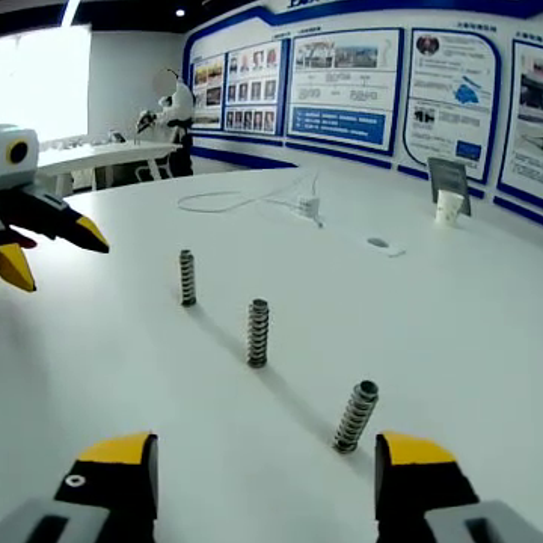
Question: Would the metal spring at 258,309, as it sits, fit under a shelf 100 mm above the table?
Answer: yes

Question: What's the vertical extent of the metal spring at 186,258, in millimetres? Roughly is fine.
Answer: 54 mm

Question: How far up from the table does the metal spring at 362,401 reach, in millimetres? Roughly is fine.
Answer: 57 mm

